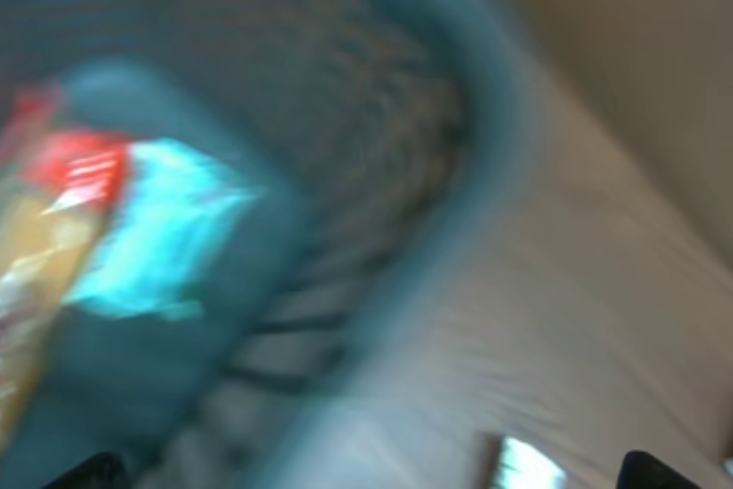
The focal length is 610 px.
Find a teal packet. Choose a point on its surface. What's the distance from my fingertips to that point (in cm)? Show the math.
Where the fingertips would meet: pixel (356, 485), depth ≈ 9.5 cm
Teal packet: pixel (187, 196), depth ≈ 45.1 cm
Ahead = object depth - fingertip depth = 45.1 - 9.5 = 35.6 cm
Right of the fingertips ≈ -12.9 cm
Down from the fingertips ≈ -8.8 cm
Straight-line distance = √(ahead² + right² + down²) = √(35.6² + (-12.9)² + (-8.8)²) = 38.9 cm
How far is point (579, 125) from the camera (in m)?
0.60
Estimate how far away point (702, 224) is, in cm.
61.8
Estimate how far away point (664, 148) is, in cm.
59.6
